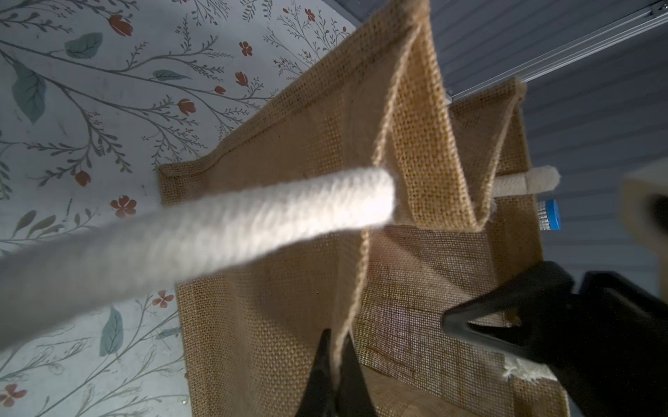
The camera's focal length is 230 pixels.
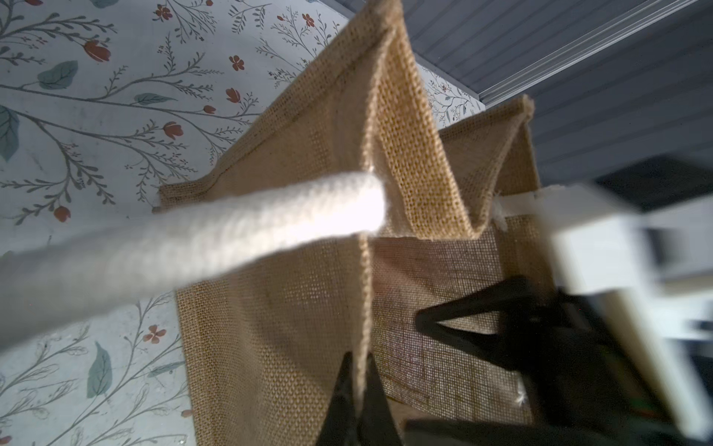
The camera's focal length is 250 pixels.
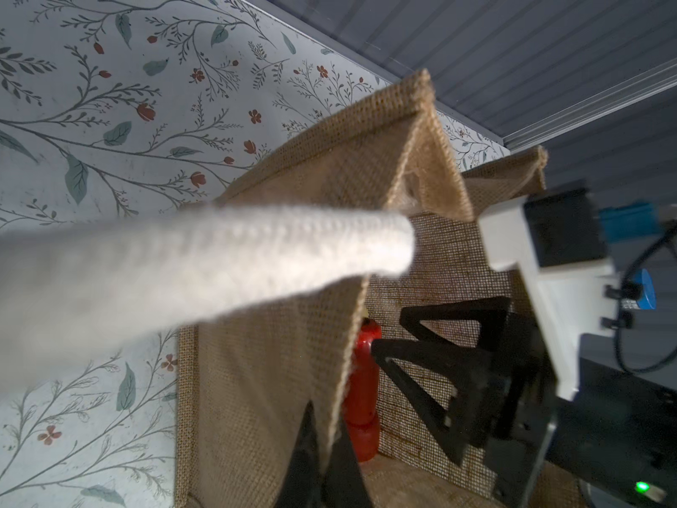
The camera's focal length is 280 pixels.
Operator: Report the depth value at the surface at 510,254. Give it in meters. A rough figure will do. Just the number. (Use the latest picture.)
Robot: 0.14
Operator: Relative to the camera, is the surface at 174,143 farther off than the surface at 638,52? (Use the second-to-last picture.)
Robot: no
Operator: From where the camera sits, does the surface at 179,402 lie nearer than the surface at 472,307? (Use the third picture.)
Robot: no
